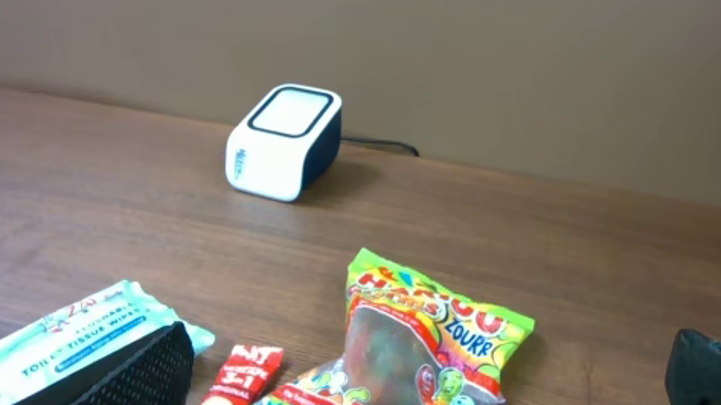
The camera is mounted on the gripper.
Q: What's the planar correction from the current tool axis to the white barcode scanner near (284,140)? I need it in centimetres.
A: Move the gripper 14.9cm to the left and 10.8cm down.
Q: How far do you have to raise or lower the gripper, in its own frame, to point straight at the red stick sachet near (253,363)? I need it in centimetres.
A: The gripper's vertical error to the red stick sachet near (253,363), expressed in its own frame, is 16.5cm down.
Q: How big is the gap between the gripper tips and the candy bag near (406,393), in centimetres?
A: Approximately 20.0cm.
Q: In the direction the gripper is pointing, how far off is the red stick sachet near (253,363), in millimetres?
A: Approx. 156mm.
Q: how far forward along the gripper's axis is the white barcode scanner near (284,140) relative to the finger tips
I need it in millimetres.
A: Roughly 390mm ahead of the tips.
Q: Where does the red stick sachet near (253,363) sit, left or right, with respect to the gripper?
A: left
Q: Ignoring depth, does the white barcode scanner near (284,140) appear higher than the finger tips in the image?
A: Yes.
